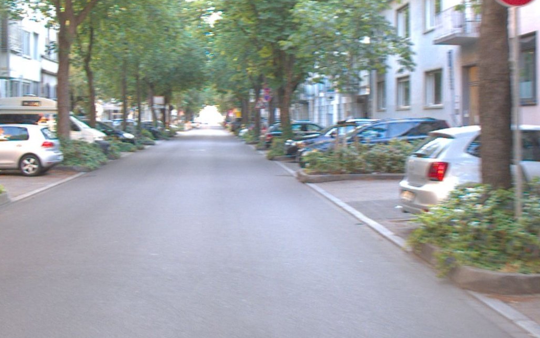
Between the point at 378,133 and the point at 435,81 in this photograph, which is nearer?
the point at 378,133

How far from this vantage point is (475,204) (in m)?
9.31

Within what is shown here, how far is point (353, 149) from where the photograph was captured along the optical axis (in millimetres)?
24126

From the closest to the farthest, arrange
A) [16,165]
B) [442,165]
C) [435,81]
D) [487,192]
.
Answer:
1. [487,192]
2. [442,165]
3. [16,165]
4. [435,81]

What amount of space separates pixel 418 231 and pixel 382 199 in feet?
20.1

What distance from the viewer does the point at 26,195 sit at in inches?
731

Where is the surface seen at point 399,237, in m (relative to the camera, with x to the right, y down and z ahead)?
(1.76, 0.88, 11.73)

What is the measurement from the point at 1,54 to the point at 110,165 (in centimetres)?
976

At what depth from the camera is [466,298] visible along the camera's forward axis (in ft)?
25.9

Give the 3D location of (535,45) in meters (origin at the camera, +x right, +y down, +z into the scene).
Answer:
(7.57, -3.38, 24.38)

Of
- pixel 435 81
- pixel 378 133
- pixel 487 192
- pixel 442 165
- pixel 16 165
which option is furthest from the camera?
pixel 435 81

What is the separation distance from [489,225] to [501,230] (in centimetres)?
64

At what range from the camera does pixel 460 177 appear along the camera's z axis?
1138 cm

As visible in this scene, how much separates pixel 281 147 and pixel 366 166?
12.4m

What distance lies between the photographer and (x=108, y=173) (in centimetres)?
2694

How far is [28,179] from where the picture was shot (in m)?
23.8

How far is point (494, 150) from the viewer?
9.43m

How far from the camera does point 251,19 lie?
36.9 meters

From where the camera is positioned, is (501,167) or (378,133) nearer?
(501,167)

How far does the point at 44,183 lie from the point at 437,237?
14.6 metres

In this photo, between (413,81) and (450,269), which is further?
(413,81)

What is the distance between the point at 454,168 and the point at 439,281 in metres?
3.06

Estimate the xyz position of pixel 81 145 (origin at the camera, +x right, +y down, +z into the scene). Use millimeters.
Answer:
(-6837, -799, 30404)
